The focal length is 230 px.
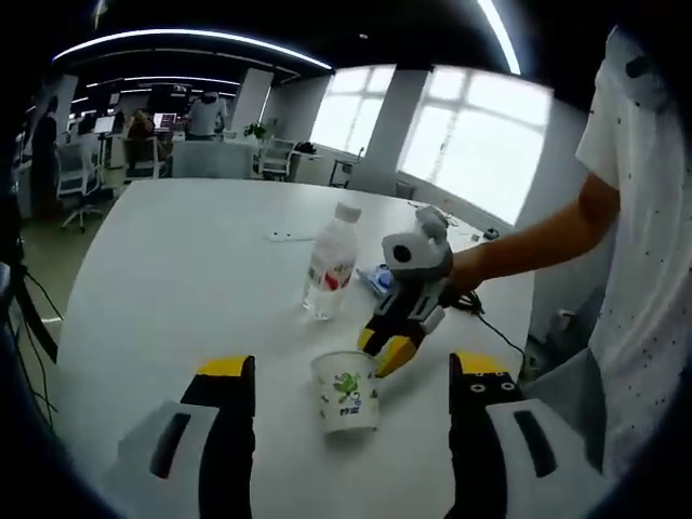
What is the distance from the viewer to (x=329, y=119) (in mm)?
3889

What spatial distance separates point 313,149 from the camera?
3.407 metres

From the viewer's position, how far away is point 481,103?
194.6 centimetres

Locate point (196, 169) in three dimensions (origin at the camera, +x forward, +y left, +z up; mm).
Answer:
(822, 730, 411)

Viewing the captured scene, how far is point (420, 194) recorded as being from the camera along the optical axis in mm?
2739

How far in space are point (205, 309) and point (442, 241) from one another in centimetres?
32.7

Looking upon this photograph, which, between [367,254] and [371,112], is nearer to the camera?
[367,254]

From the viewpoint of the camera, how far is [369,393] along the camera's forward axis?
18.6 cm

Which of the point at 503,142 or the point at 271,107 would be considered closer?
the point at 503,142

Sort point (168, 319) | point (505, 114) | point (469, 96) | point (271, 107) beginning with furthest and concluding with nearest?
point (271, 107) > point (469, 96) > point (505, 114) > point (168, 319)

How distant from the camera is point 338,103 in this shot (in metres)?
3.657

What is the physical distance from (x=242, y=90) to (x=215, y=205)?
5.690 m

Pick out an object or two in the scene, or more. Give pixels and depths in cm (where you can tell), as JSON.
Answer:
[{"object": "red label", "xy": [332, 282], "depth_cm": 29.9}, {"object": "blue-and-white flat packet", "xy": [375, 279]}, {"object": "white round desk", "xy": [185, 261], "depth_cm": 33.1}]

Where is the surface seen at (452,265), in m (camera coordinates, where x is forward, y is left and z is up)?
(0.279, -0.132, -0.011)

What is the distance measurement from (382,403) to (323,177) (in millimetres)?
3777

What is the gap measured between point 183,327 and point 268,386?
5.41 inches

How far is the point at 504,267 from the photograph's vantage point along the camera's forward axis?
0.277 m

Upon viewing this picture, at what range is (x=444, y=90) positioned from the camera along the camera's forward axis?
7.343 feet
